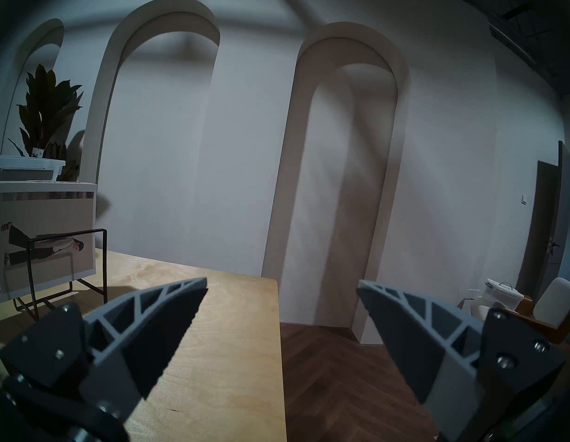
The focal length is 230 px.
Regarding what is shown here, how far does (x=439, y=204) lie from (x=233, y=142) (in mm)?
1439

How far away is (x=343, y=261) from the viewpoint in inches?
66.80

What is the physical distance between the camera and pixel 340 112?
5.091 ft

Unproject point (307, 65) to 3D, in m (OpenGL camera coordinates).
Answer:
(0.160, 1.092, -1.489)

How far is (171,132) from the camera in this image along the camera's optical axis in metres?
1.457

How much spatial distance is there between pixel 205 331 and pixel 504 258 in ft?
8.964

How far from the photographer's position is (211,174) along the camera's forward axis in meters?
1.351

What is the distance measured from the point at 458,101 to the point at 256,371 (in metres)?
2.023

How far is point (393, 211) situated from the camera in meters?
1.472

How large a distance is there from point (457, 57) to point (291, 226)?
1.801 meters

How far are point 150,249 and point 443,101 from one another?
7.636 ft

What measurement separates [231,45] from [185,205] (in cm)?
106.9

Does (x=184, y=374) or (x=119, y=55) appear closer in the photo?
(x=184, y=374)

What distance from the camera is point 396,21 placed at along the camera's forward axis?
51.43 inches

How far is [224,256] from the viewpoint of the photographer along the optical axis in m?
1.421

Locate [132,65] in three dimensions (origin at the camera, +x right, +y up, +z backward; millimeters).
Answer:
(-1093, 1108, -1364)

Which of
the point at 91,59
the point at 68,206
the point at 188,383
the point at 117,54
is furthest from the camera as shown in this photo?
the point at 117,54

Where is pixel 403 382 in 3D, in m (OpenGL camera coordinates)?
(0.721, -0.980, -1.218)

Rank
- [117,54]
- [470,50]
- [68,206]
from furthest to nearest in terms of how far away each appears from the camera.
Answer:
1. [470,50]
2. [117,54]
3. [68,206]

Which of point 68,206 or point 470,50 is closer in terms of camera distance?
point 68,206

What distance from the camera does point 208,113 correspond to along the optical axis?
51.31 inches

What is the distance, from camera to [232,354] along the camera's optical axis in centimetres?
30.8
